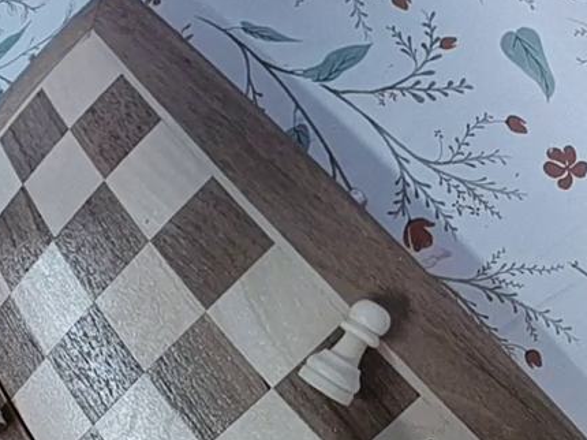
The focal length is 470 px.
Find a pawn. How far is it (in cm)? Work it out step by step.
Position in the image: (331, 370)
Opposite edges: (322, 391), (378, 305)
Span in the image = sqrt((378 - 322)^2 + (391 - 305)^2) = 103 px
Physical span: about 2.8 cm
Depth = focal length * physical span / span in the image = 470 * 2.8 / 103 = 12.8 cm
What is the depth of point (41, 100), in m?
0.17
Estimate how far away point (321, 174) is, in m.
0.14
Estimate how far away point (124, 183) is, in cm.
15.1
